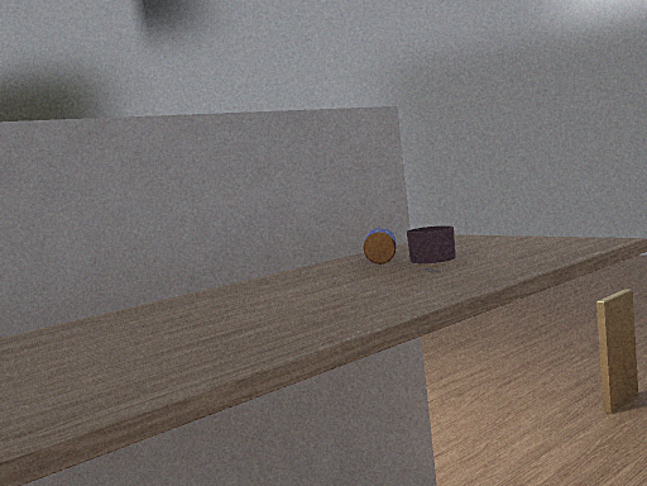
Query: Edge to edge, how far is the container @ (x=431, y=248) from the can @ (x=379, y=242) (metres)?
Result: 0.028
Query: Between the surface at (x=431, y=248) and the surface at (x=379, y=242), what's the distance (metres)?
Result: 0.123
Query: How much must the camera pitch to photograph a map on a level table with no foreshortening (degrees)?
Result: 83
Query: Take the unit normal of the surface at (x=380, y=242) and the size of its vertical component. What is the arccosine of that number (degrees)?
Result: 89
